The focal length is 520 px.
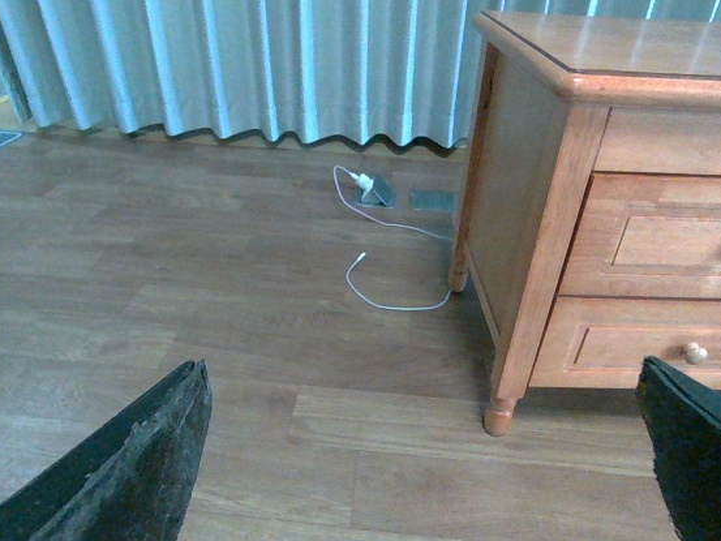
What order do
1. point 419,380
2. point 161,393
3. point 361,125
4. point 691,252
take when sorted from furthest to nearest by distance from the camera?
1. point 361,125
2. point 419,380
3. point 691,252
4. point 161,393

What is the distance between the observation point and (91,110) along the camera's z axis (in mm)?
1672

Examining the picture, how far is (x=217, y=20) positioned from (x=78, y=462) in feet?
5.345

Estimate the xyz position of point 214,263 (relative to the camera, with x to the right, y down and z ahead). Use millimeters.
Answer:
(-310, -14, 1107)

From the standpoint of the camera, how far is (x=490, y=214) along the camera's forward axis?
2.510 feet

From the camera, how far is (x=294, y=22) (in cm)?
146.6

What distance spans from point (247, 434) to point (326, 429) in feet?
0.374

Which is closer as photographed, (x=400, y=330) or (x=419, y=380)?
(x=419, y=380)

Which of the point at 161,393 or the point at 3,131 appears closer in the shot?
the point at 161,393

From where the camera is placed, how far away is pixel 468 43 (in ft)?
4.801

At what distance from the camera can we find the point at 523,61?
1.790ft

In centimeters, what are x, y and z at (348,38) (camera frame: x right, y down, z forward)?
(-3.3, -66.5, 149.6)

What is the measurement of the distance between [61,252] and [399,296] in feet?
2.419

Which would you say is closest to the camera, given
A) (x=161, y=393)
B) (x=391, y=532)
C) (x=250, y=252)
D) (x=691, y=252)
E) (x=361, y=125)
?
(x=161, y=393)

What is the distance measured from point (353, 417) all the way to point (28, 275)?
2.458 ft

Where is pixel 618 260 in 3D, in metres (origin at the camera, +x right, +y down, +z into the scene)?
(0.279, -0.011, 0.556)

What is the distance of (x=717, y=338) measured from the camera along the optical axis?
0.616m

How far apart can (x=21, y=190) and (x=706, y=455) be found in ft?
5.297

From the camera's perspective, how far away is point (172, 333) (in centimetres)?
92.3

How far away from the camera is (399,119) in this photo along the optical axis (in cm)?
160.6

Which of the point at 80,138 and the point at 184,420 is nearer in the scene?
the point at 184,420

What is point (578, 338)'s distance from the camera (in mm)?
621

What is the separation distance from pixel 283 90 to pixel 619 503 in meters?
1.376
